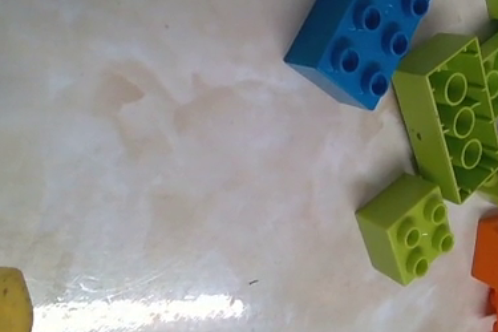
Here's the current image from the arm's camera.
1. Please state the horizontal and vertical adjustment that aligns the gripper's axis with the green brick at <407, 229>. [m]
To center the green brick at <407, 229> on the tool axis, the gripper moves 0.045 metres to the right and 0.059 metres down.
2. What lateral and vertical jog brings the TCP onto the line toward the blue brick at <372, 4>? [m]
0.027 metres to the right and 0.027 metres up, then it's aligned.
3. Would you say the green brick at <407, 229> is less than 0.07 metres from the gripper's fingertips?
no
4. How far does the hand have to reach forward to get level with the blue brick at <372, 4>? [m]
About 0.099 metres, forward only.
